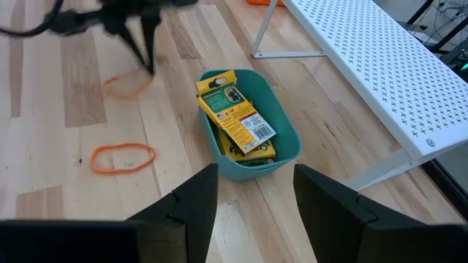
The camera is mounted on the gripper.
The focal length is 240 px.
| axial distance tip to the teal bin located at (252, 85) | 270 millimetres. |
